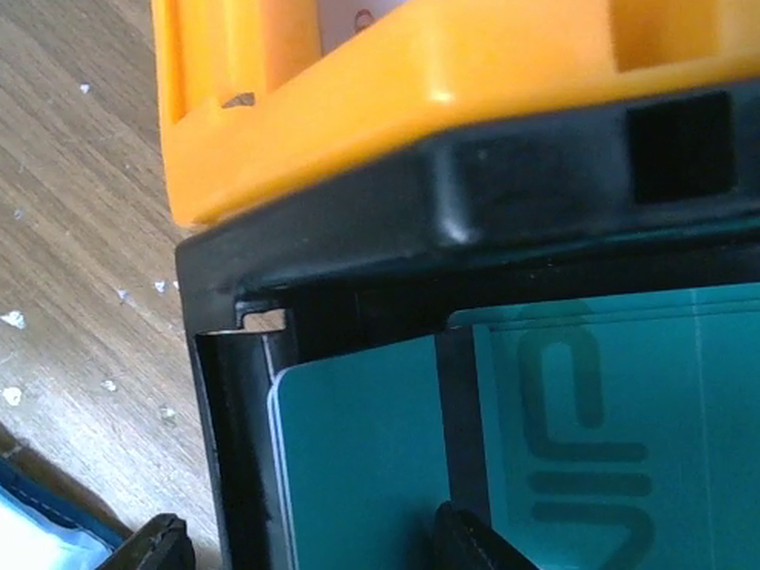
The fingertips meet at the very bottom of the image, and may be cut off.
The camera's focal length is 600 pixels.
The teal credit card at (641, 417) within 120mm of the fingers' ends? Write 1 for yes and 0 for no.
1

